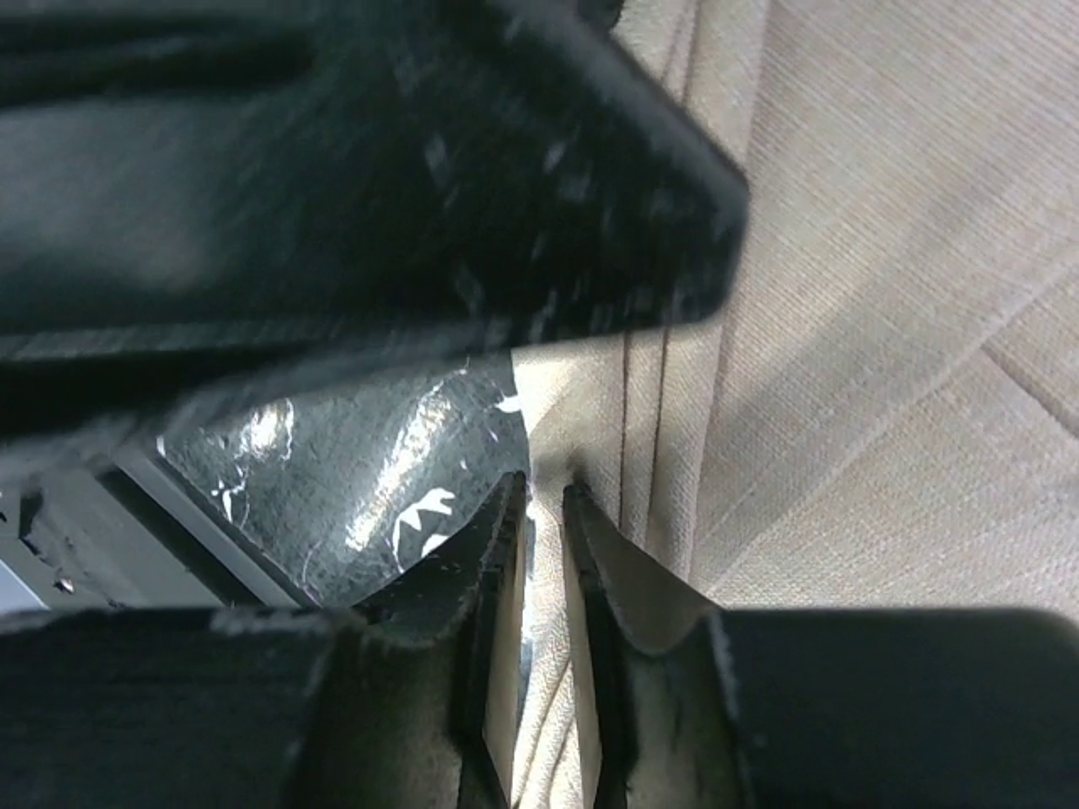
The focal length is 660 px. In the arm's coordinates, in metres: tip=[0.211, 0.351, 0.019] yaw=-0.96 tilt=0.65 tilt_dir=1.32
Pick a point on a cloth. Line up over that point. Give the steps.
Cloth: pixel (855, 439)
Spot straight below the gripper: (546, 489)
Offset right in the picture ≈ 0.062 m
Offset up in the picture ≈ 0.025 m
Picture right, in the arm's axes = (cos(yaw), sin(yaw)) = (cos(-0.96), sin(-0.96)) = (0.574, -0.819)
Picture up, in the arm's axes = (-sin(yaw), cos(yaw)) = (0.819, 0.574)
Move = offset right × picture right + offset up × picture up = 0.062 × (0.574, -0.819) + 0.025 × (0.819, 0.574) = (0.056, -0.036) m
Goal = tip + move = (0.211, 0.351) + (0.056, -0.036) = (0.267, 0.315) m
Distance to move = √(0.056² + (-0.036)²) = 0.067 m
Lined up before the move (within 0.02 m)? 0.067 ≥ 0.02, so no
